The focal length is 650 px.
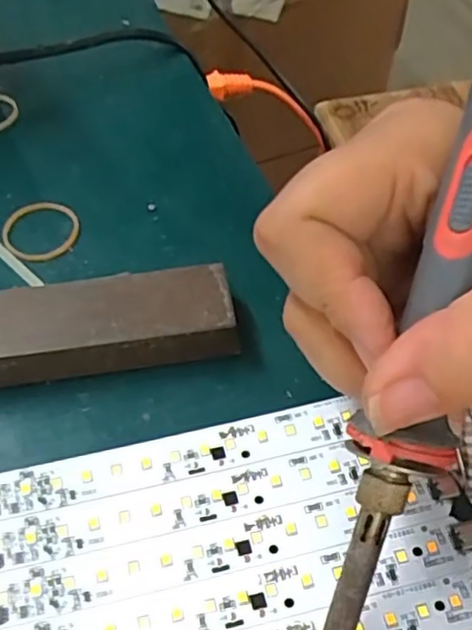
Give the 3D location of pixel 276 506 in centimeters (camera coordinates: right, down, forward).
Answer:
(1.3, 6.2, 20.2)

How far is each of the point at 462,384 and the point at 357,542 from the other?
0.052 metres

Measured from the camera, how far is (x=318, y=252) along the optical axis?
0.526 feet

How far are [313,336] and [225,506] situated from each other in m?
0.065

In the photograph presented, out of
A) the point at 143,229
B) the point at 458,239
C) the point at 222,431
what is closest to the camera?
the point at 458,239

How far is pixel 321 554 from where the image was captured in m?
0.192

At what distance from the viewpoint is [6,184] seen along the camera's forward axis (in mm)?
316

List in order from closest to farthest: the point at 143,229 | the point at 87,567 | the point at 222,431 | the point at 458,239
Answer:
the point at 458,239, the point at 87,567, the point at 222,431, the point at 143,229

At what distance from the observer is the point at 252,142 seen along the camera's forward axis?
3.507 ft

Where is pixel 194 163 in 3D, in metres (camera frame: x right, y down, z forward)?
(-0.019, -0.067, 0.320)

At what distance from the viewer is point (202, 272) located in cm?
25.5

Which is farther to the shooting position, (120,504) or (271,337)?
(271,337)

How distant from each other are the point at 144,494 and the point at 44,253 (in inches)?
5.02

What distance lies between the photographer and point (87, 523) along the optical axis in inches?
7.84

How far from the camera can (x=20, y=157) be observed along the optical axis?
329 millimetres

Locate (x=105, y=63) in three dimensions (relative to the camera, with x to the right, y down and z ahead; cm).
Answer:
(-6.7, -12.4, 36.3)

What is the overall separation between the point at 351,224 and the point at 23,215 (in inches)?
7.29

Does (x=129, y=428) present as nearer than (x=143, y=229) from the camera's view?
Yes

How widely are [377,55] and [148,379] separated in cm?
91.1

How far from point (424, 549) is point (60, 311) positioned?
15.0cm

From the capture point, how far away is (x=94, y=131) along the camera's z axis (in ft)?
1.110

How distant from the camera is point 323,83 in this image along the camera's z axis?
102.3 cm
